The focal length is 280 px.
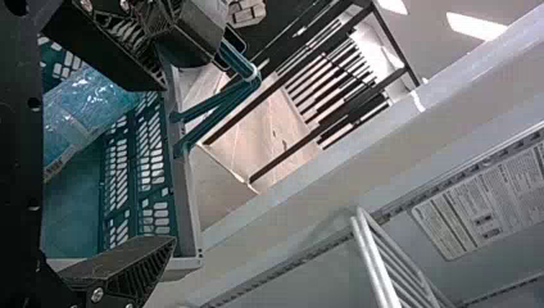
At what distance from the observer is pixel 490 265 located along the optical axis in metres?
0.381

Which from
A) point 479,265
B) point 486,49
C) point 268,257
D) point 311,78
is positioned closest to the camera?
point 486,49

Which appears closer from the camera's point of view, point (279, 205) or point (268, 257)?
point (279, 205)

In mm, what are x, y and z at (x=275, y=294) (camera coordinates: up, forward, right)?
(-200, 390, -2)

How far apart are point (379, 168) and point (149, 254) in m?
0.218

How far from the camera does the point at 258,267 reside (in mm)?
354

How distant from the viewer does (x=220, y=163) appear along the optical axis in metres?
1.168

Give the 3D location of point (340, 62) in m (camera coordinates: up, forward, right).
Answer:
(1.322, 4.060, 0.938)

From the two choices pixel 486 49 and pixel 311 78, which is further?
pixel 311 78

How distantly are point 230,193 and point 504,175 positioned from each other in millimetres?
1067

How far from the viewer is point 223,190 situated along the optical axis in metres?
1.237

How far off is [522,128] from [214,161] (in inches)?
40.32

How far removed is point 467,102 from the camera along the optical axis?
241mm

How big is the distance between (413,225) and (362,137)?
0.135m

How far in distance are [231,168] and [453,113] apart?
103.7 cm

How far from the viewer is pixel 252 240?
326 millimetres

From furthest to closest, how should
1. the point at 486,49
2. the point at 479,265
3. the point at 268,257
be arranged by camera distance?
1. the point at 479,265
2. the point at 268,257
3. the point at 486,49

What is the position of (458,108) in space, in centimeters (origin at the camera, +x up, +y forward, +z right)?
(3.9, 24.4, 16.1)

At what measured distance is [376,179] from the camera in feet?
0.933

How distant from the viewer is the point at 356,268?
36.7 centimetres

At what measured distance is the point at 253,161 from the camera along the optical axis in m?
1.455

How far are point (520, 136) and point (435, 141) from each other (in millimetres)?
79
